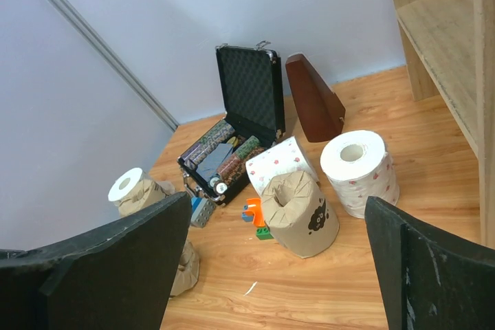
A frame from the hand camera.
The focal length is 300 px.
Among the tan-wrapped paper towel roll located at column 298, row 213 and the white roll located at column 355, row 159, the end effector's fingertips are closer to the tan-wrapped paper towel roll.
